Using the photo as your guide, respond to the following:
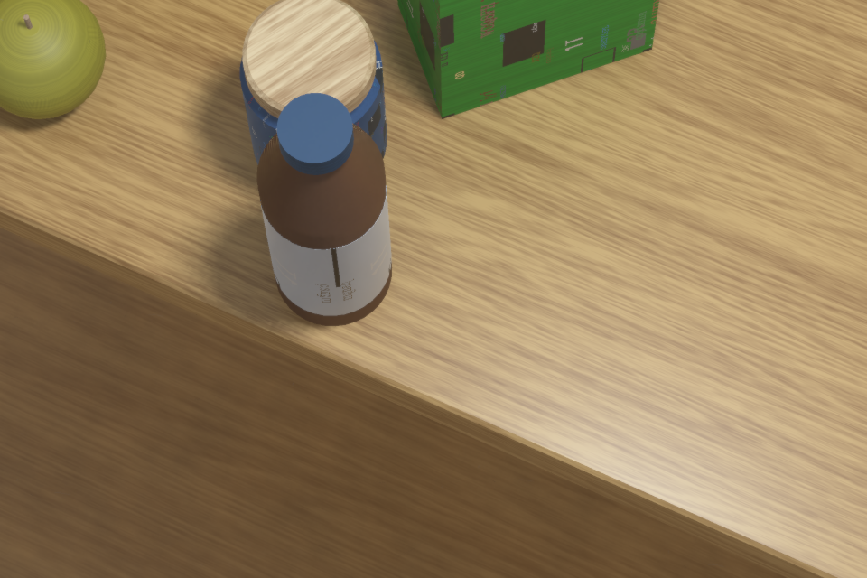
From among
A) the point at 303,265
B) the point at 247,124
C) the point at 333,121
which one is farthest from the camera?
the point at 247,124

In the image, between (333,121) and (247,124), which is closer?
(333,121)

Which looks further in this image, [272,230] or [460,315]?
[460,315]

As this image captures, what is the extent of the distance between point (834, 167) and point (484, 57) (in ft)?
0.56

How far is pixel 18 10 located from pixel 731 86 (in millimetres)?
326

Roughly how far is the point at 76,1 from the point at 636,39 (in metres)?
0.25

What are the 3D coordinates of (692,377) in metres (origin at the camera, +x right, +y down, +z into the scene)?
(0.115, 0.040, 1.270)

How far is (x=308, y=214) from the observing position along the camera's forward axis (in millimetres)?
1159

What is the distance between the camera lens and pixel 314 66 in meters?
1.21

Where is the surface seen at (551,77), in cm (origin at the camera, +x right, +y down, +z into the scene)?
(5.4, -9.7, 131.0)

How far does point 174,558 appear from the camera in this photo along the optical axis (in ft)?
6.85

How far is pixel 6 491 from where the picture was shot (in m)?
2.11

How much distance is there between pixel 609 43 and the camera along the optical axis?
4.256 feet

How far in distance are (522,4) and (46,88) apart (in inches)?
8.60

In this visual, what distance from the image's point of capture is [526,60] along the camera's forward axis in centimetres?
128.1

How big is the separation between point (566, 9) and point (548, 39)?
2.7 cm

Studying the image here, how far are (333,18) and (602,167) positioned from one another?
16.0 cm

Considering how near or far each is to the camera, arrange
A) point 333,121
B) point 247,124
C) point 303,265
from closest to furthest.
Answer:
point 333,121 → point 303,265 → point 247,124

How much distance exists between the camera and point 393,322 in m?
1.28

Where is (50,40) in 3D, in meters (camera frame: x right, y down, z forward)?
(-0.170, -0.110, 1.268)

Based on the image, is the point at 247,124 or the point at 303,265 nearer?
the point at 303,265

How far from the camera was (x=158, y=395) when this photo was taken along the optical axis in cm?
213.0

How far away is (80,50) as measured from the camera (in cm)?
127.4
